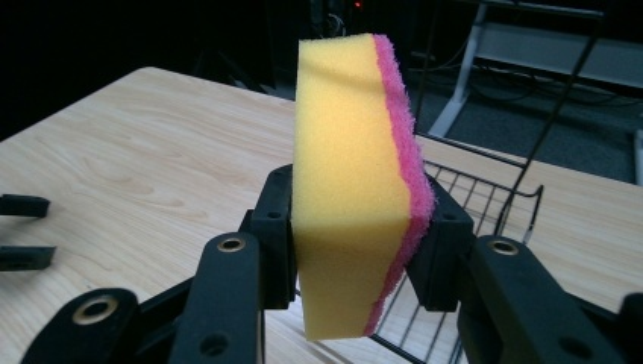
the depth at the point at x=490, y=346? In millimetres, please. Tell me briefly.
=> The depth is 65 mm.
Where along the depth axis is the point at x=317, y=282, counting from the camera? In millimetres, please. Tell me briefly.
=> The point at x=317, y=282 sits about 85 mm away.
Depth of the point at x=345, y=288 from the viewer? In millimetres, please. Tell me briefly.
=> I'd estimate 89 mm.
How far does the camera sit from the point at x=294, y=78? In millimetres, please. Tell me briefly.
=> 1694 mm.
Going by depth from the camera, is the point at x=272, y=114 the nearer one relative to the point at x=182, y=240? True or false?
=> False
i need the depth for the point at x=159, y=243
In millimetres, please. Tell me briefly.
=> The depth is 335 mm.
